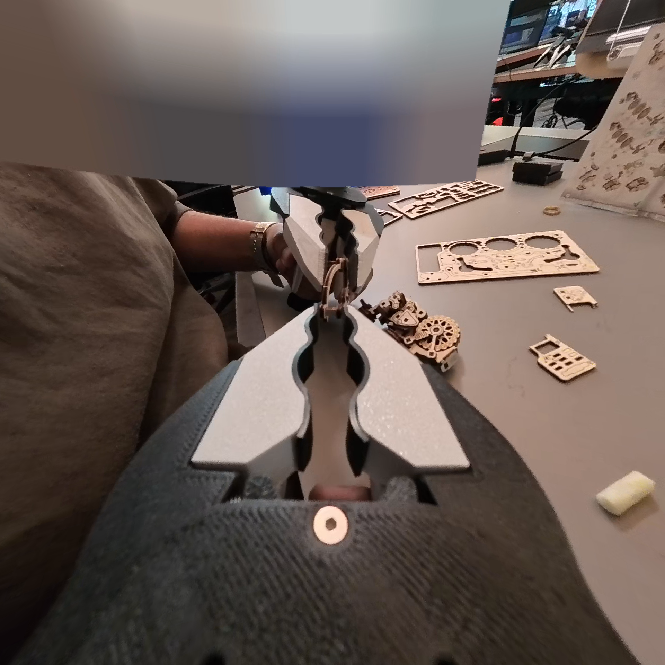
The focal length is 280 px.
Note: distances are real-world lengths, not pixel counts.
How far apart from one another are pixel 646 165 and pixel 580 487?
14.82 inches

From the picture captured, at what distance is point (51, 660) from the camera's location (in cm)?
3.9

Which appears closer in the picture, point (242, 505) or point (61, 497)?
point (242, 505)

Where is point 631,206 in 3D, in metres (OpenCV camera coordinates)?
(0.346, -0.145, 0.322)

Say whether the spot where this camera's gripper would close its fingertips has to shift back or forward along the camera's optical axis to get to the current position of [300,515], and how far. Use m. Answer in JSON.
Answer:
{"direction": "back", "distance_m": 0.102}

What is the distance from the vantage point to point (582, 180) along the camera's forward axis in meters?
0.353

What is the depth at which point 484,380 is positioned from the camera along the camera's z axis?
0.207 m

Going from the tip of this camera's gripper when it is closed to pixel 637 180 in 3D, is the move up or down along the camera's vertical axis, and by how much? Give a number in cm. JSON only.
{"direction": "up", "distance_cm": 15.7}

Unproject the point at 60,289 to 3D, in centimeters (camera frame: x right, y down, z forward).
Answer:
(-14.6, -2.3, 14.9)

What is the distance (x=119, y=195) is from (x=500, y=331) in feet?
1.109

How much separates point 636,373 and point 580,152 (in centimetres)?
52.4

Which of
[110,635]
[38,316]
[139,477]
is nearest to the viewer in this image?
[110,635]

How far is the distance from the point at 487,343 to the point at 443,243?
18.0 cm

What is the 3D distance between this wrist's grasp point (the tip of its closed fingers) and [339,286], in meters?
0.028

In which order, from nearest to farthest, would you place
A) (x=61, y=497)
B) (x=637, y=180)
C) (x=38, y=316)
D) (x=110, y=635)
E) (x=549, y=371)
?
(x=110, y=635) < (x=61, y=497) < (x=38, y=316) < (x=549, y=371) < (x=637, y=180)

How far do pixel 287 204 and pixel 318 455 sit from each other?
0.179 meters

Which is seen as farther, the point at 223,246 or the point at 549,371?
the point at 223,246

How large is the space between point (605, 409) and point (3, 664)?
295mm

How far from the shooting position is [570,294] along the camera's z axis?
0.817 ft

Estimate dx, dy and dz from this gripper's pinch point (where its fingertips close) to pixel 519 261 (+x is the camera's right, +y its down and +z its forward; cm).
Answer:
(20.1, -6.2, 14.8)

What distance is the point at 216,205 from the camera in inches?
43.80

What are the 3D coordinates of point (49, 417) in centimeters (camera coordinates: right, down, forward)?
(-12.1, 3.6, 11.9)

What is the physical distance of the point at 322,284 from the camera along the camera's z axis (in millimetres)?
157

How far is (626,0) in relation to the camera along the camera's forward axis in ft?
1.067

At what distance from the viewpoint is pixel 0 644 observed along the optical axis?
8.9 cm

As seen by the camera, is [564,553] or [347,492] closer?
[564,553]

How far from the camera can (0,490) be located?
0.319 feet
